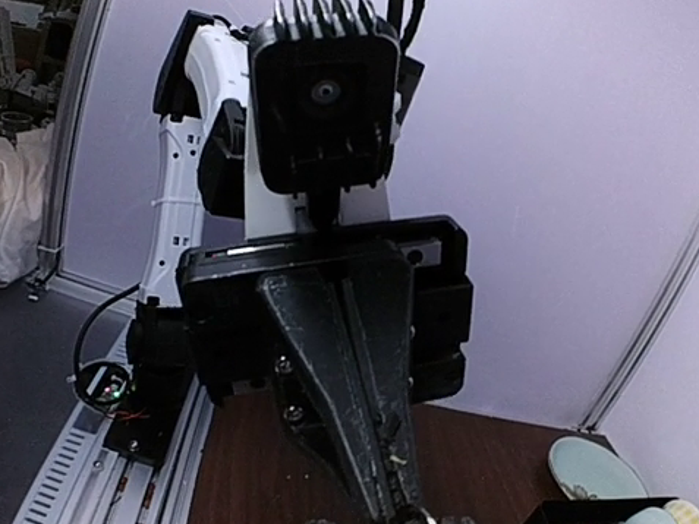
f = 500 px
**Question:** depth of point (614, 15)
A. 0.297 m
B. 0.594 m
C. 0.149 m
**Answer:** B

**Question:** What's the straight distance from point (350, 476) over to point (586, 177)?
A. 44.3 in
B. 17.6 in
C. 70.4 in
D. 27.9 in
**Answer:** D

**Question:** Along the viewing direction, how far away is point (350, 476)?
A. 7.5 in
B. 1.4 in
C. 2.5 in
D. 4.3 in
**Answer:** D

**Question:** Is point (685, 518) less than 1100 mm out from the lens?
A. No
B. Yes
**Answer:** B

